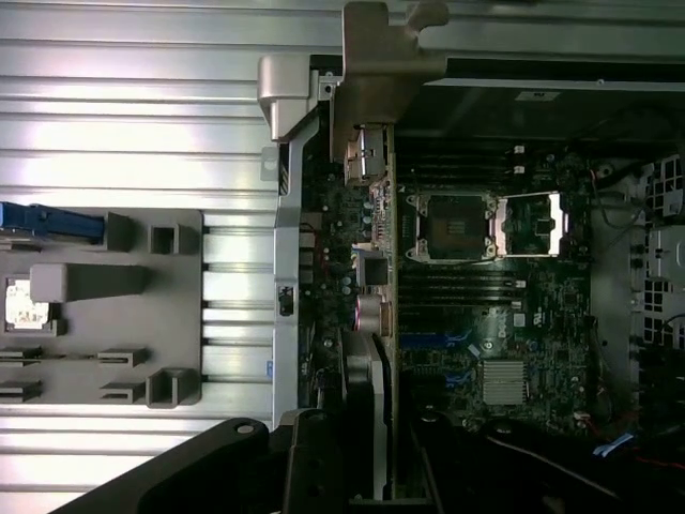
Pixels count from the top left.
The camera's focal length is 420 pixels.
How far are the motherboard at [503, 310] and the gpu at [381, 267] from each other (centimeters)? 33.5
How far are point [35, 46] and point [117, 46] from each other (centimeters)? 8.9
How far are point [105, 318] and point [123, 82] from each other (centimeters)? 25.7
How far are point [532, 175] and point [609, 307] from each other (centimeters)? 16.7
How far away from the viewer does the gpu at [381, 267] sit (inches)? 5.6
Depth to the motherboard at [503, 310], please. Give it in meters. 0.435
